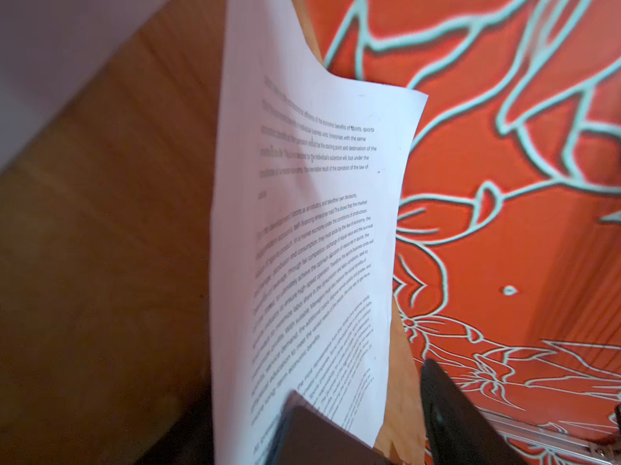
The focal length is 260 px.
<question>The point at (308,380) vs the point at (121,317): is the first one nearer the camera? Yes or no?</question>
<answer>No.</answer>
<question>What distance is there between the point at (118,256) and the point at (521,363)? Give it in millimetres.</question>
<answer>568 mm.</answer>
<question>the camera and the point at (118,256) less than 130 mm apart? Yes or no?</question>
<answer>Yes.</answer>
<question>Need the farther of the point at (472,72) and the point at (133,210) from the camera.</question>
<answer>The point at (472,72).</answer>
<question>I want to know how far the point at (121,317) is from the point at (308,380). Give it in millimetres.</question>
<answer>101 mm.</answer>
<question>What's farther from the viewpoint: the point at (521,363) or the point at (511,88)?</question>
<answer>The point at (521,363).</answer>
